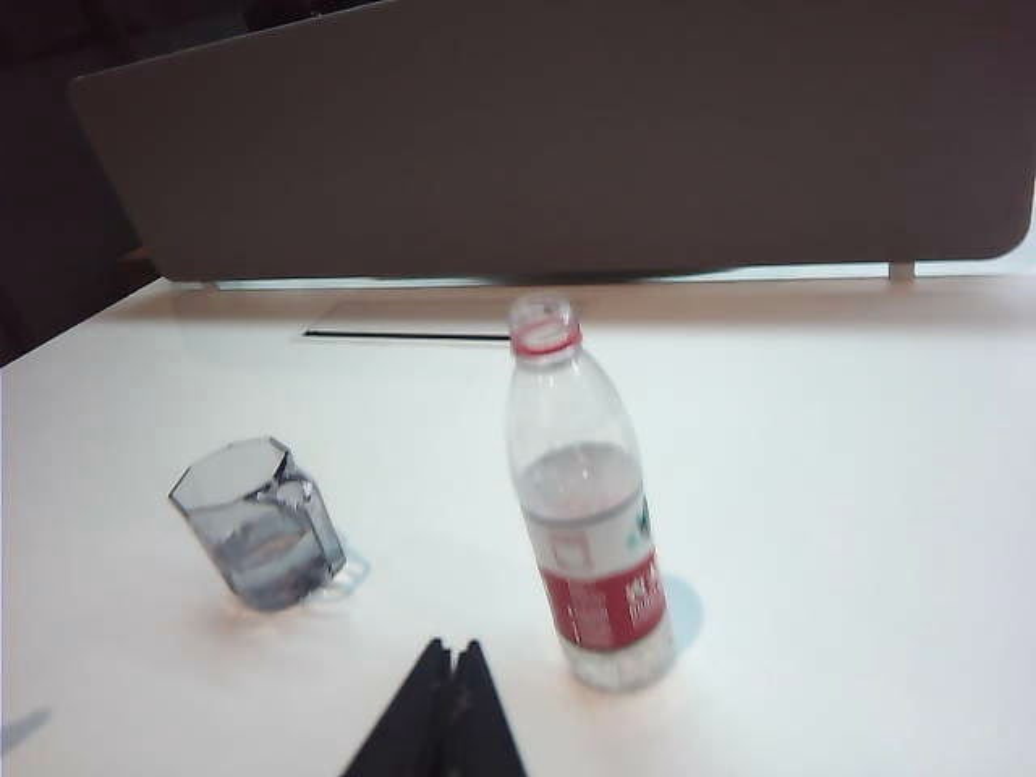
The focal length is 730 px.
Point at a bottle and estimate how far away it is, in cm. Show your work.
Pixel: (573, 457)
Opposite edges: (520, 503), (642, 480)
Size in pixels = sqrt((642 - 520)^2 + (503 - 480)^2) = 124 px
Physical size ≈ 5.9 cm
Depth = focal length * physical size / size in pixels = 730 * 5.9 / 124 = 34.7 cm
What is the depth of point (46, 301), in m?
1.713
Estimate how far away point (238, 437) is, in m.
0.760
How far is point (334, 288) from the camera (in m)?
1.084
